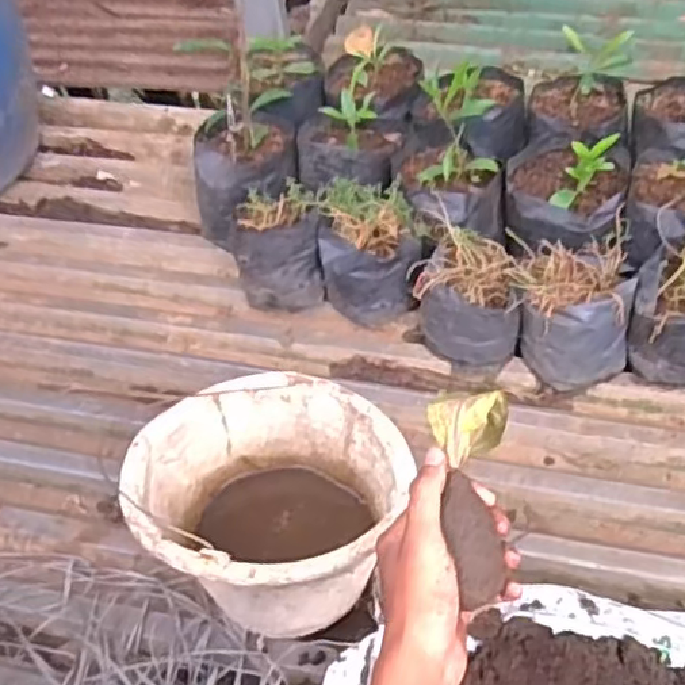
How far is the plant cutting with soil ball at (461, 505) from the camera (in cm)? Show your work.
Edge pixels: (464, 393), (492, 605)
Real span: about 13.6 cm
Span in the image = sqrt((492 - 464)^2 + (605 - 393)^2) = 214 px
Focal length: about 810 px
Depth = focal length * real span / span in the image = 810 * 13.6 / 214 = 51.5 cm
